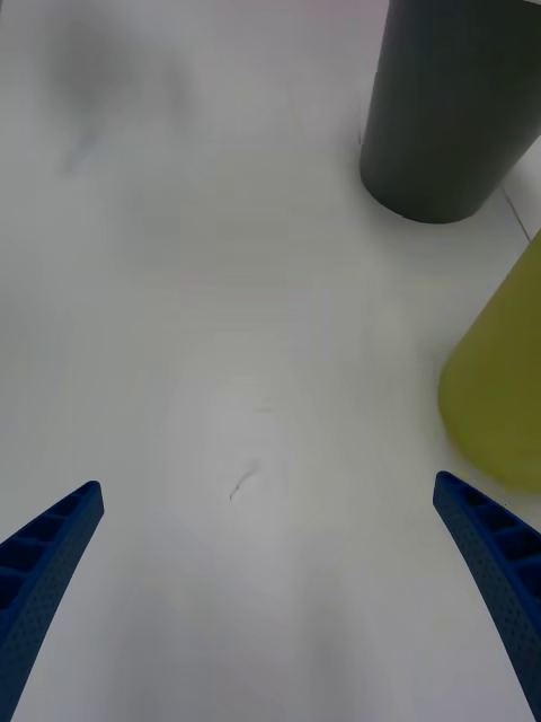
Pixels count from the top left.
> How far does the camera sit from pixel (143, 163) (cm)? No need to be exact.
Pixel (143, 163) lies at roughly 49 centimeters from the camera.
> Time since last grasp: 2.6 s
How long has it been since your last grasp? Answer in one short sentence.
It has been 2.6 seconds since my last grasp.
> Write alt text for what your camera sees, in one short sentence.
Two blue gripper fingers reach over a white surface with a dark gray and a yellow-green cup-like object on the right.
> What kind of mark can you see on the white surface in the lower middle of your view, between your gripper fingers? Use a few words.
A short, thin dark line
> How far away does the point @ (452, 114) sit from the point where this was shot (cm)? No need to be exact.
The range from the camera to the point @ (452, 114) is 37 centimeters.
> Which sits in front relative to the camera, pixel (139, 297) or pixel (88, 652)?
Measured from the camera, the closer of pixel (139, 297) and pixel (88, 652) is pixel (88, 652).
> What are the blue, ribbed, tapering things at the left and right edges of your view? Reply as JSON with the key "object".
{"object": "gripper fingers"}
